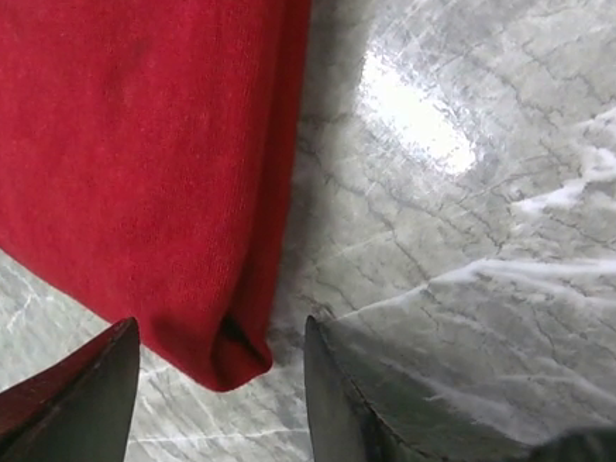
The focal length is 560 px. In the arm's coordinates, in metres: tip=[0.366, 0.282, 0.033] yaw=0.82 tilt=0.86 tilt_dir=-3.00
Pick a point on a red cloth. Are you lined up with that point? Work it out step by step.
Red cloth: at (85, 89)
Spot straight below the gripper: (219, 332)
Error right in the picture ≈ -0.042 m
Error up in the picture ≈ 0.062 m
Picture right, in the arm's axes = (cos(yaw), sin(yaw)) = (cos(0.82), sin(0.82)) = (0.682, 0.731)
Picture up, in the arm's axes = (-sin(yaw), cos(yaw)) = (-0.731, 0.682)
Move = error right · picture right + error up · picture up = -0.042 · (0.682, 0.731) + 0.062 · (-0.731, 0.682) = (-0.074, 0.012) m
Target = tip + move = (0.366, 0.282) + (-0.074, 0.012) = (0.292, 0.294) m
Distance to move = √((-0.074)² + 0.012²) = 0.075 m
Lined up (within 0.02 m)? 0.075 ≥ 0.02, so no
